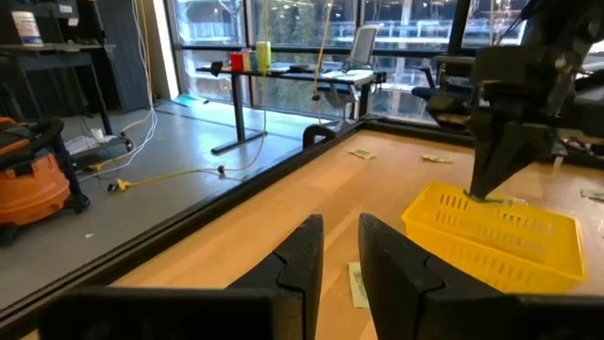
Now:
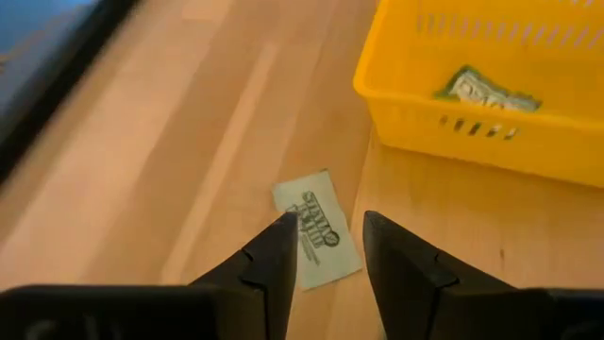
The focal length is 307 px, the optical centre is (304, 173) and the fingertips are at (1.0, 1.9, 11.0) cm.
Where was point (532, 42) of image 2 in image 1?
[497, 240]
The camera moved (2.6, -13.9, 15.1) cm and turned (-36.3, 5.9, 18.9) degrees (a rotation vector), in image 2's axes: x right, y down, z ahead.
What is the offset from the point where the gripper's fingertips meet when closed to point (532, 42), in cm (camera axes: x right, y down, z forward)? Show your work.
Match in image 1: (497, 240)
Lens distortion: small
Corrected for the turn = (497, 240) rotated by (36.3, -5.9, -18.9) degrees = (455, -28)
Disparity in x = 455 - 532 = -77 px
Pixels from centre = 455 - 304 = 151 px
Depth = (focal length * move right - pixels from centre * move ahead) / disparity = (307 * 2.6 - 151 * 15.1) / (-77) = (798.2 - 2280.1) / (-77) = -1481.9 / (-77) = 19.2 cm
Right of the camera: about 14.5 cm
Down from the camera: about -8.3 cm
Offset = (right, down, depth) - fingertips = (14.5, -8.3, 19.2) - (1.0, 1.9, 11.0) = (13.5, -10.2, 8.2) cm
Between the fingers? no
